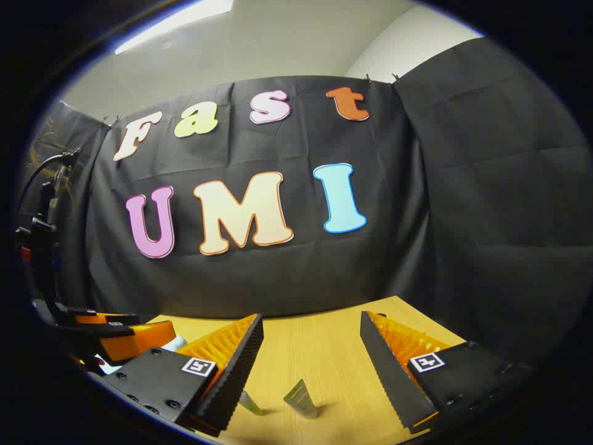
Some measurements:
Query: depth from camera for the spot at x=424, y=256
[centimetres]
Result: 74.2
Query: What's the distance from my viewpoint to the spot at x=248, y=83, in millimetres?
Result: 825
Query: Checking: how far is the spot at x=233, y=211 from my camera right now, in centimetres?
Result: 71.8
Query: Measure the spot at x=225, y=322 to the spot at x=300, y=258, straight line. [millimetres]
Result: 434
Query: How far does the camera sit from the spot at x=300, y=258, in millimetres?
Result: 714
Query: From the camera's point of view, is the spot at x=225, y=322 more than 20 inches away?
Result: Yes.
